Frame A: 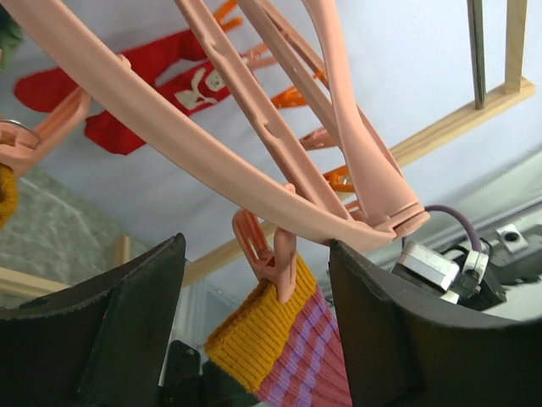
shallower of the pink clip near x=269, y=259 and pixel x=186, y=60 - the pink clip near x=269, y=259
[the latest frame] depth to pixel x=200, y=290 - 0.720 metres
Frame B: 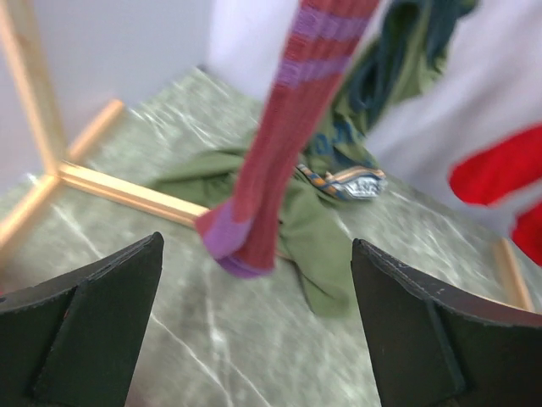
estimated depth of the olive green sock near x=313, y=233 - 0.341 metres
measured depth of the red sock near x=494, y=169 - 0.363 metres
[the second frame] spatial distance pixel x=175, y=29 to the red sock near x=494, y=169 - 0.455 metres
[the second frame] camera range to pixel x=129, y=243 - 0.351 metres
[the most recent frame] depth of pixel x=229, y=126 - 0.508 metres
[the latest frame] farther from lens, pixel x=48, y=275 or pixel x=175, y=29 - pixel x=175, y=29
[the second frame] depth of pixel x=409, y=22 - 0.273 metres
